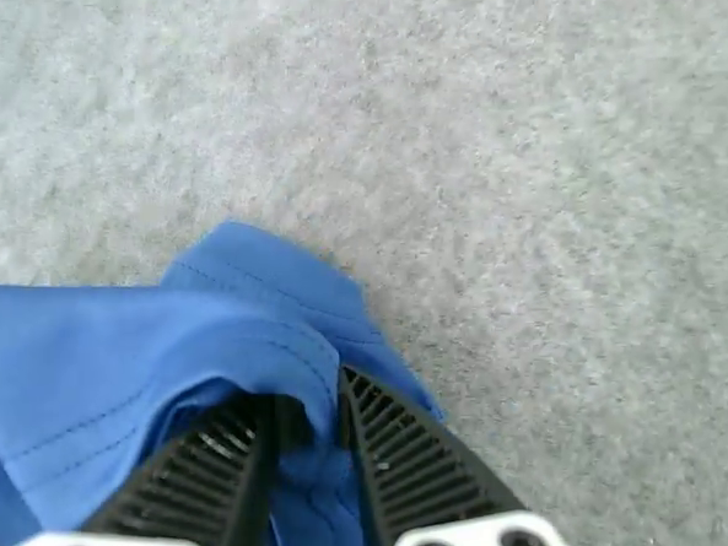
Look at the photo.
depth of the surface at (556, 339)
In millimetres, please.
approximately 201 millimeters

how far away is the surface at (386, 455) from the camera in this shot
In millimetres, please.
approximately 95 millimeters

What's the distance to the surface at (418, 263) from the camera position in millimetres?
approximately 208 millimeters

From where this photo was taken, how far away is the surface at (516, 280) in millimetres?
approximately 208 millimeters

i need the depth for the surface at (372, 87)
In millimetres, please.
approximately 234 millimeters

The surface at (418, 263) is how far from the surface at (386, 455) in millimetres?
approximately 119 millimeters

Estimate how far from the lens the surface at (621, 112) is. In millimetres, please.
approximately 238 millimeters

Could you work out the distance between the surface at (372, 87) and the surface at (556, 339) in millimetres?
approximately 124 millimeters

